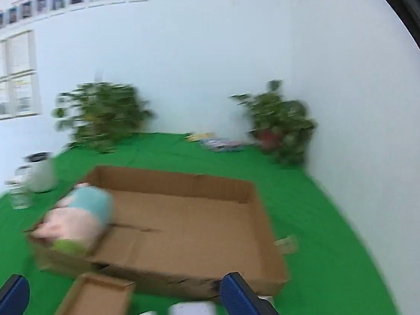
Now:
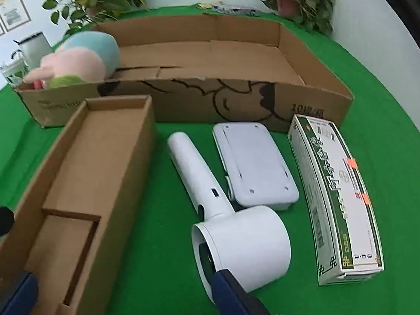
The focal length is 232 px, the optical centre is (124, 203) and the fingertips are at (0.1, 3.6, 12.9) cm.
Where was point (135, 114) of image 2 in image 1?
[118, 293]
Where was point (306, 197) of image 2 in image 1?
out of view
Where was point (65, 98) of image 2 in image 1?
[67, 261]
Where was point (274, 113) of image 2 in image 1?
[220, 295]
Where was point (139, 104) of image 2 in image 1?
[122, 287]
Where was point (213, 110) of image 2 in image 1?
[176, 290]
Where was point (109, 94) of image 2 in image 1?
[102, 272]
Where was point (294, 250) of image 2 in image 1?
out of view
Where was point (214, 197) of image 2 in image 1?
out of view
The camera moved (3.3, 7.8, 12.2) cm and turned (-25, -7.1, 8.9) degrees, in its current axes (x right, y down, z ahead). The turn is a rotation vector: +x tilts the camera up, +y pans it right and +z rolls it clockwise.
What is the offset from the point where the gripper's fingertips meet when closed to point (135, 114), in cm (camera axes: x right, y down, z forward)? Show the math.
In image 1: (118, 293)
Lens distortion: too large to triangulate
Depth: about 23.6 cm
Right of the camera: about 1.1 cm
Down from the camera: about -9.6 cm
From the fingertips = (right, down, depth) - fingertips = (1.1, -9.6, 23.6) - (0.1, 3.6, 12.9) = (1.0, -13.2, 10.7) cm
Would the fingertips close on that exact spot? no
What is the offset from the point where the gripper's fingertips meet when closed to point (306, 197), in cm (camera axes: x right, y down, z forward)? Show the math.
In image 1: out of view, so can't triangulate
Depth: about 17.5 cm
Right of the camera: about 17.9 cm
Down from the camera: about -0.6 cm
From the fingertips = (right, down, depth) - fingertips = (17.9, -0.6, 17.5) - (0.1, 3.6, 12.9) = (17.8, -4.2, 4.6) cm
Would the fingertips close on that exact spot? no
